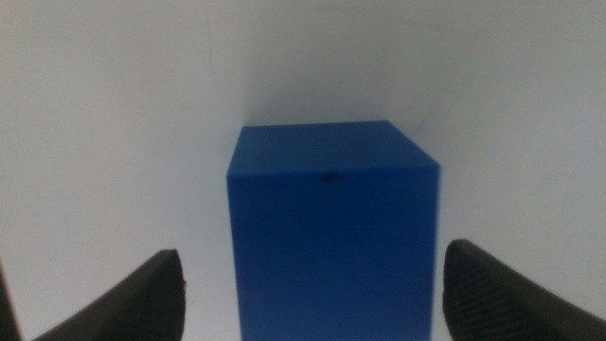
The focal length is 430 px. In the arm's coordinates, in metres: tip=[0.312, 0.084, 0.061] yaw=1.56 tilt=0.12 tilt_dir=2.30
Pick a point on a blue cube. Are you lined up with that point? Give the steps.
Blue cube: at (330, 227)
Spot straight below the gripper: (316, 282)
Offset right in the picture ≈ 0.003 m
Offset up in the picture ≈ 0.018 m
Picture right, in the arm's axes = (cos(yaw), sin(yaw)) = (cos(1.56), sin(1.56)) = (0.011, 1.000)
Picture up, in the arm's axes = (-sin(yaw), cos(yaw)) = (-1.000, 0.011)
Move = offset right * picture right + offset up * picture up = 0.003 * (0.011, 1.000) + 0.018 * (-1.000, 0.011) = (-0.018, 0.003) m
New position = tip + move = (0.312, 0.084) + (-0.018, 0.003) = (0.294, 0.087) m
Distance to move = sqrt((-0.018)^2 + 0.003^2) = 0.018 m
Lined up (within 0.02 m)? 0.018 < 0.02, so yes
